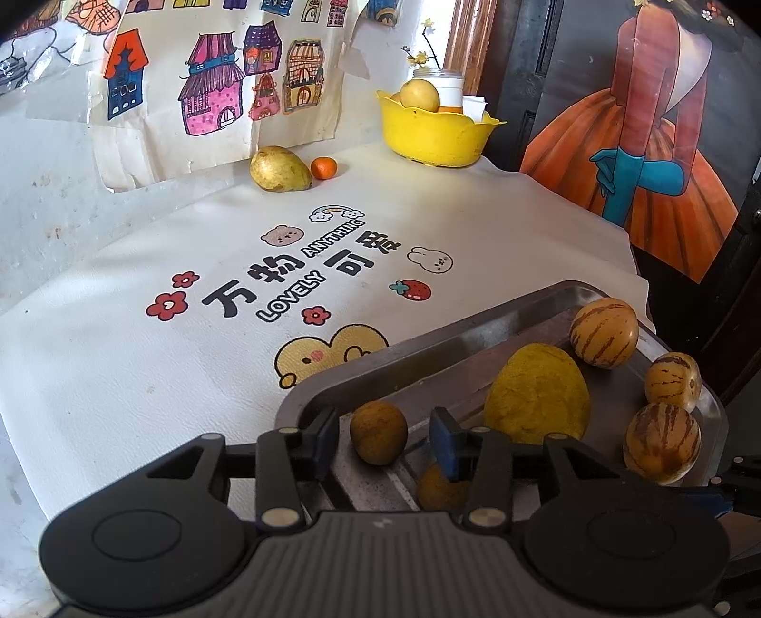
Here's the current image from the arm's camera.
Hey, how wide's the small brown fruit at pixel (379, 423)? 2.5cm
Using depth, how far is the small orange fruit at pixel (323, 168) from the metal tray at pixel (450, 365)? Looks like 31.0cm.
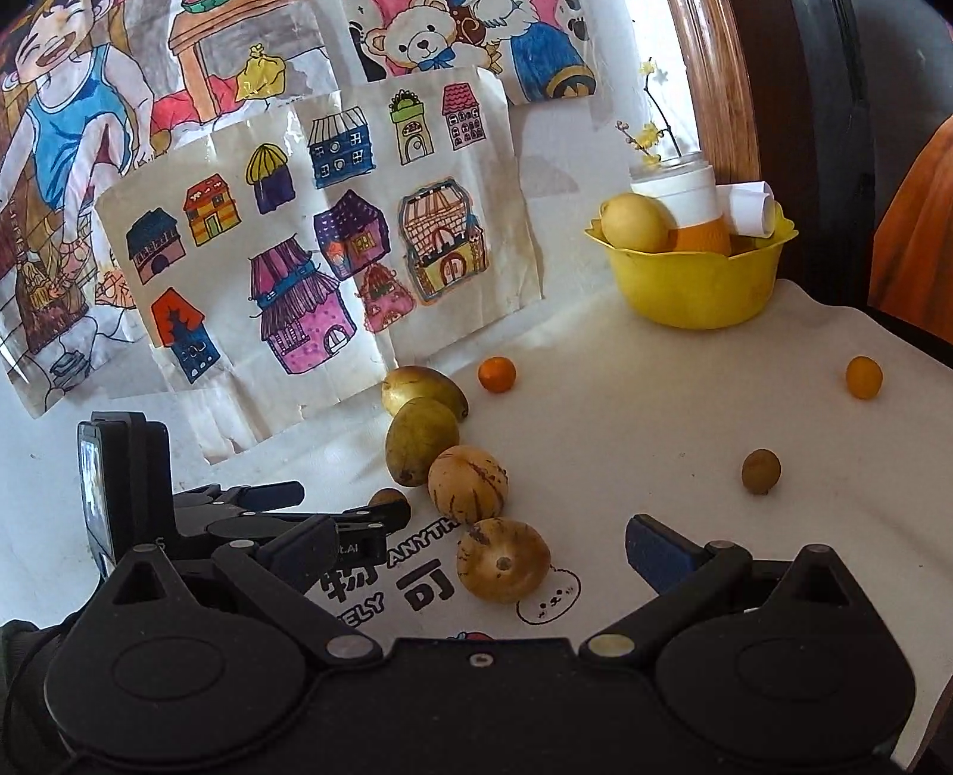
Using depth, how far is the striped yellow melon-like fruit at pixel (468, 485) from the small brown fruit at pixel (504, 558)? Looks like 5.8cm.
